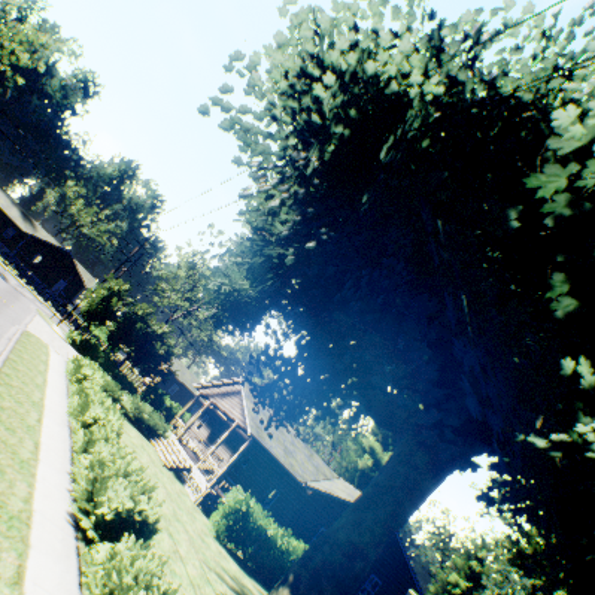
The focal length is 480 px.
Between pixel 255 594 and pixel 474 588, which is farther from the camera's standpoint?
pixel 474 588

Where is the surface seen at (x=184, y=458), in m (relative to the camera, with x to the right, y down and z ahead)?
(-6.74, 9.49, 27.32)

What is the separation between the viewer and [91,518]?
406 inches

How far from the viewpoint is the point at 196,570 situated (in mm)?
14494

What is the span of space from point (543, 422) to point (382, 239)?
4.87 m

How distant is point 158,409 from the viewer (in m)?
42.8

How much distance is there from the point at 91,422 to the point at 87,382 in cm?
624

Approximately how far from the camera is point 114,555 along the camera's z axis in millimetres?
8444

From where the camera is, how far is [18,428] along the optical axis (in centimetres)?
1166

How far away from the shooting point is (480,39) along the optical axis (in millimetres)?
12430

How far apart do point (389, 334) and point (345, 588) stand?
628cm

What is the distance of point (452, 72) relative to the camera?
12415 mm

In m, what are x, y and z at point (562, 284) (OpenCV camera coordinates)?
(4.29, -0.21, 8.33)

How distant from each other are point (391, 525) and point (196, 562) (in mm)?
7023

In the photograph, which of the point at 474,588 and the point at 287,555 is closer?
the point at 287,555

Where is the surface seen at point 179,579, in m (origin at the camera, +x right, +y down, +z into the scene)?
(-3.25, 7.70, 12.60)

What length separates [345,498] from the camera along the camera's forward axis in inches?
1062

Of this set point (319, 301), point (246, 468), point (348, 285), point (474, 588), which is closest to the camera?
point (348, 285)

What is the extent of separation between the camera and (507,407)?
7984 millimetres

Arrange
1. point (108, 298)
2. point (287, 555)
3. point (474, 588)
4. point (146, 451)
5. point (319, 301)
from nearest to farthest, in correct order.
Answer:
point (319, 301)
point (287, 555)
point (146, 451)
point (108, 298)
point (474, 588)

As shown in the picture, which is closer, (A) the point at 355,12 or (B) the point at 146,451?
(A) the point at 355,12

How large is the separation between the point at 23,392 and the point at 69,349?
21.9 metres

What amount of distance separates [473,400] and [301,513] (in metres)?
22.5
